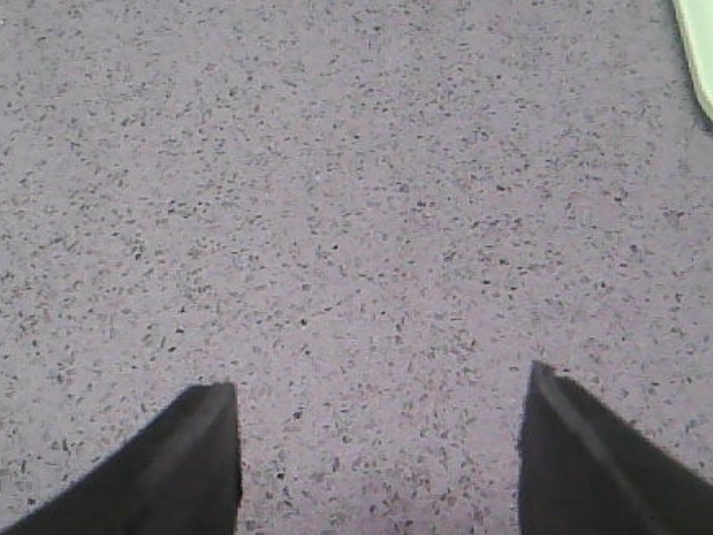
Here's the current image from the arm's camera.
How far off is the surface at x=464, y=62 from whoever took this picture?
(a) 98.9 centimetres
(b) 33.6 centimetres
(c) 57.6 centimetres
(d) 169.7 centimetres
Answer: b
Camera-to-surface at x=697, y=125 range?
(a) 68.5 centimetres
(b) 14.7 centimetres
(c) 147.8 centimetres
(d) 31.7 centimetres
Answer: d
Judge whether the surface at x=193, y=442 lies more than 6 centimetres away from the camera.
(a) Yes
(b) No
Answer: a
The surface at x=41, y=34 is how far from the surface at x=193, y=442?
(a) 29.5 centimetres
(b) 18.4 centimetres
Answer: a
